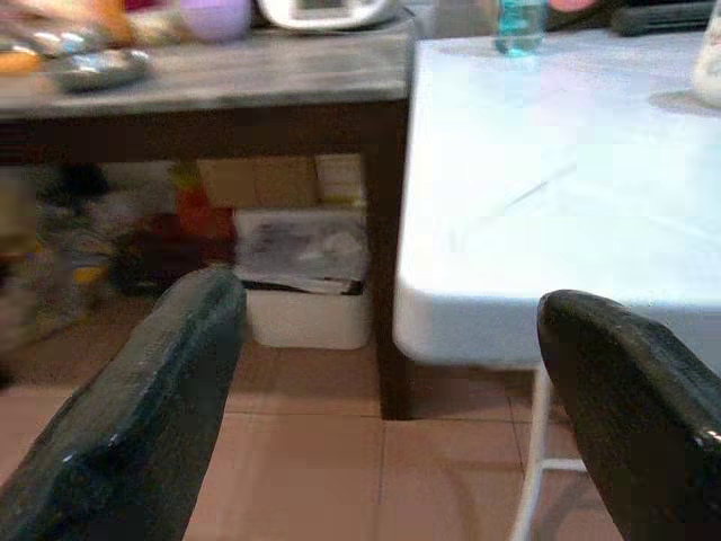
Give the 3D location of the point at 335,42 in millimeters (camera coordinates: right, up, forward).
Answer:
(-54, 416, 837)

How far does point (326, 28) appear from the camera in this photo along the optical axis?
88.6 centimetres

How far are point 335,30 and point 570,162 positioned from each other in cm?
71.8

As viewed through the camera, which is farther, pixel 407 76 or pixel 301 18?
pixel 301 18

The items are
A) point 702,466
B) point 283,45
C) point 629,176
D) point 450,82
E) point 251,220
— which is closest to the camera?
point 702,466

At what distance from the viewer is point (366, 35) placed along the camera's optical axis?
2.826 ft

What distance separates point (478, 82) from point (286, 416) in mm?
808

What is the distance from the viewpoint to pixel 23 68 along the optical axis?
32.29 inches

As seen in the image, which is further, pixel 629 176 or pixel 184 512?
pixel 629 176

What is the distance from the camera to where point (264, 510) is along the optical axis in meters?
0.875

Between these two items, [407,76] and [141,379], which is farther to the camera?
[407,76]

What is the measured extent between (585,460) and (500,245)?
6.72 inches

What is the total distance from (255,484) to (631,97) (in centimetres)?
90.4

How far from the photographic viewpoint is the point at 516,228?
258mm

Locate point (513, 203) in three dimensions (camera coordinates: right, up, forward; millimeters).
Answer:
(92, 40, 283)

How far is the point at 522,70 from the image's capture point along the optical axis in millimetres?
581

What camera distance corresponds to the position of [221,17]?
2.959 ft

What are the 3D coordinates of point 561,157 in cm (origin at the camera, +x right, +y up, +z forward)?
(14.6, 8.2, 33.7)

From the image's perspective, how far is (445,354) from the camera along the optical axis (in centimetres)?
23.1

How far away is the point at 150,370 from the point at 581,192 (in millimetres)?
287

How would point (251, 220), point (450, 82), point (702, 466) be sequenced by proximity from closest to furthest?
point (702, 466), point (450, 82), point (251, 220)

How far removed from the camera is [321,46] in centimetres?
81.8

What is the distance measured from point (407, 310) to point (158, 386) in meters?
0.177
